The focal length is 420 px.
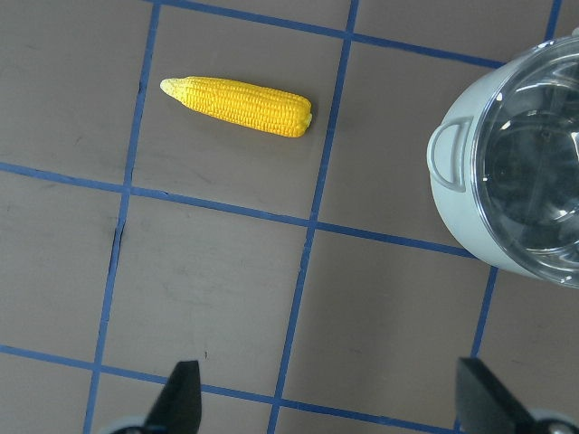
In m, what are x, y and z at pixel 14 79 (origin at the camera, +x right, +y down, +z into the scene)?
(-0.350, -0.173, 0.524)

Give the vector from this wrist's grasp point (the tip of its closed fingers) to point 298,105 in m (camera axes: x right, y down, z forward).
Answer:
(-0.005, -0.186, 0.321)

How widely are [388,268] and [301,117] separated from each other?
0.219 meters

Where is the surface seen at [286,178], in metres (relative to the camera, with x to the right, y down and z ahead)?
(-0.009, -0.048, 0.530)

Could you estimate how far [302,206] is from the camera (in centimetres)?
53.2

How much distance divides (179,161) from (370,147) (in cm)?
24.2

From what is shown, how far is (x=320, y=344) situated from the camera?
543 millimetres

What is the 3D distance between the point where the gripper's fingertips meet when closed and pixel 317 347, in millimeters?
399

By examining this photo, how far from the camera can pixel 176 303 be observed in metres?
0.541

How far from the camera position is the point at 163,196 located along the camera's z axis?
53.2 cm

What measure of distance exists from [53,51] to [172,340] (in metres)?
0.396

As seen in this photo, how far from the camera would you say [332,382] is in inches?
21.49

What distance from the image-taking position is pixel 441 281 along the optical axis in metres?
0.537

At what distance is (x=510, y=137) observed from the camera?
48.7cm

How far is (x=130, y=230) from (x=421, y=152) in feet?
1.252

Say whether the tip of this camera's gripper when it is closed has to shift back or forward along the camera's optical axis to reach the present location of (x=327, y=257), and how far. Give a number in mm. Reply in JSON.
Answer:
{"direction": "forward", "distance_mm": 375}

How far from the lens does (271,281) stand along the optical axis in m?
0.538

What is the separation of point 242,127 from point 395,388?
39.1cm

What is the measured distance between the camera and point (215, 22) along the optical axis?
0.519 meters

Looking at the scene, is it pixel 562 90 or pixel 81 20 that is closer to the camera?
pixel 562 90

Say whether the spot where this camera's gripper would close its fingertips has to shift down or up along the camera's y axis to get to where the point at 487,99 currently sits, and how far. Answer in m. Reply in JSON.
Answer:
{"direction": "up", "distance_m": 0.170}

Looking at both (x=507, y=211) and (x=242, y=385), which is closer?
(x=507, y=211)

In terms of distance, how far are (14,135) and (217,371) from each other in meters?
0.398

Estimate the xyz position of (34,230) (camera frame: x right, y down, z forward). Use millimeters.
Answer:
(-332, 18, 536)

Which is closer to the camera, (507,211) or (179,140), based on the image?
(507,211)
